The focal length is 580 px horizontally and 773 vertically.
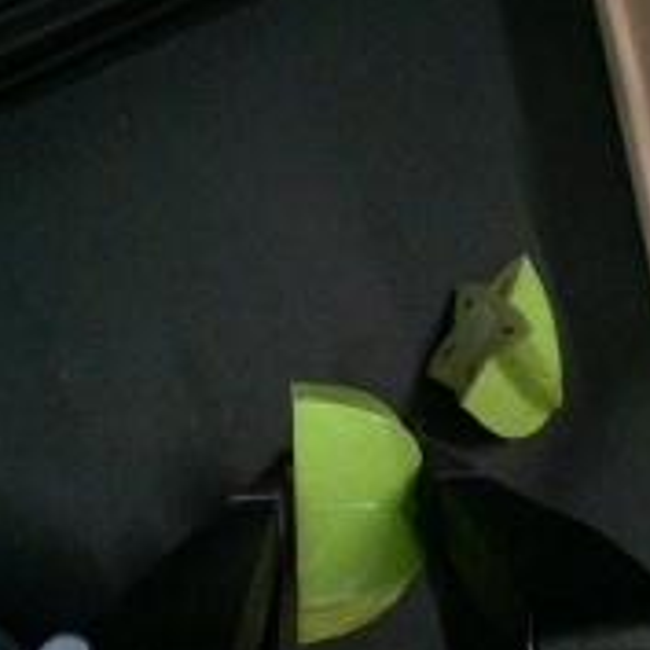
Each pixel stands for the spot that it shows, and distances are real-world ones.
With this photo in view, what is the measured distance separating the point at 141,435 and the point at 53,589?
5.6cm

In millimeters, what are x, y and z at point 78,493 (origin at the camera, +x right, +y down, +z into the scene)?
(-97, 50, 226)

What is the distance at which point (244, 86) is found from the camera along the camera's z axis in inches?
10.15

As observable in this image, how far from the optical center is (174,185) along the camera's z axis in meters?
0.25

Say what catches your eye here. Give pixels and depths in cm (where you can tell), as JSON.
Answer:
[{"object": "starfruit", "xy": [497, 350]}, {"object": "table", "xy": [126, 313], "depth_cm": 23.8}]

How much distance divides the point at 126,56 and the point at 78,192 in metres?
0.05

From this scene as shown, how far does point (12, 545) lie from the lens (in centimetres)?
22.1

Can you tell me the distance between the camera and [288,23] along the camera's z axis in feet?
0.87

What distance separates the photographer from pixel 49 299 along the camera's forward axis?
23.4cm

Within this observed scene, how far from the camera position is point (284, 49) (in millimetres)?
263

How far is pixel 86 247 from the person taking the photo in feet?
0.78

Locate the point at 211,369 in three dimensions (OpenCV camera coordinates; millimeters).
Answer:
(-47, 14, 240)

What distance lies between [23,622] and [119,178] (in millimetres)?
138

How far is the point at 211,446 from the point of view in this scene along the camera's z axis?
237 millimetres

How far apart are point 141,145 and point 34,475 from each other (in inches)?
4.32
